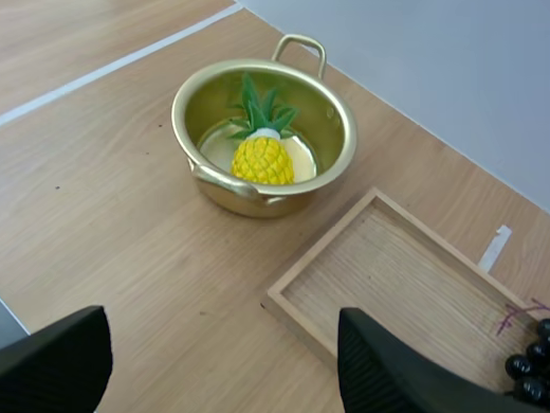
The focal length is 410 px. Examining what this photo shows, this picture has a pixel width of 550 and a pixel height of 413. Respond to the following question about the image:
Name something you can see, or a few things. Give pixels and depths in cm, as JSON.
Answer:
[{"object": "wooden tray", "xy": [395, 273], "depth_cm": 37.1}]

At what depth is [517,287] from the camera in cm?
39.6

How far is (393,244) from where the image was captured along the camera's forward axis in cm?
38.9

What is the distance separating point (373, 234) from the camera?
0.39m

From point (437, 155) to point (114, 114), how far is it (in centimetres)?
36.4

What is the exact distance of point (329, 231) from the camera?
36.5 centimetres

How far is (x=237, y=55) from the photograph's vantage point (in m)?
0.52

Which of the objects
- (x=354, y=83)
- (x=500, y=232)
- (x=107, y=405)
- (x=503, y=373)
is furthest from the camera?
(x=354, y=83)

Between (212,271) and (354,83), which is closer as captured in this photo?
(212,271)

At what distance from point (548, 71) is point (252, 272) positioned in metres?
0.33

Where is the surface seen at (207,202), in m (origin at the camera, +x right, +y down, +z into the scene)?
(-0.064, -0.003, 0.390)

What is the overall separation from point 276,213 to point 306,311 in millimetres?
93

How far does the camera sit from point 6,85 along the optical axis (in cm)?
42.8

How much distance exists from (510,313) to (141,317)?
30.5cm

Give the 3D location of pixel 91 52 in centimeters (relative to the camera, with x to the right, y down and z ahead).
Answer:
(-21.6, -18.1, 47.9)

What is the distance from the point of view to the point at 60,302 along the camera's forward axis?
31.5cm

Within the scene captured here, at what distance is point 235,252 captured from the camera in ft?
1.20

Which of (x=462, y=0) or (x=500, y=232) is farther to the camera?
(x=500, y=232)
